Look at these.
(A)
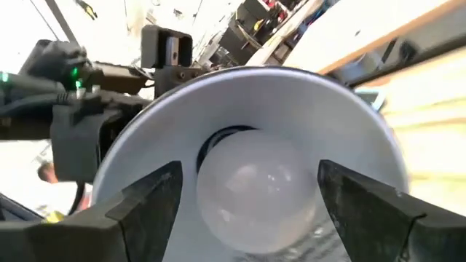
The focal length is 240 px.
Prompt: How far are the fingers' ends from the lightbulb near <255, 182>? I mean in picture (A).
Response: about 2.5 cm

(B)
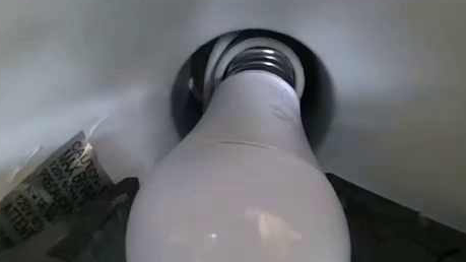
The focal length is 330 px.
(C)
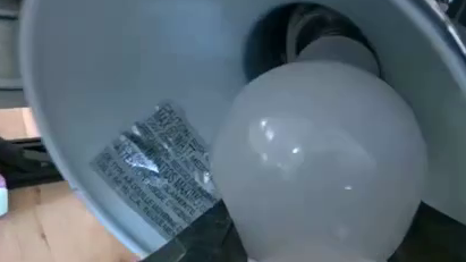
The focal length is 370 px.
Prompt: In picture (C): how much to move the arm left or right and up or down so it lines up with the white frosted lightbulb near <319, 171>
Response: 0.4 cm left, then 2.4 cm up

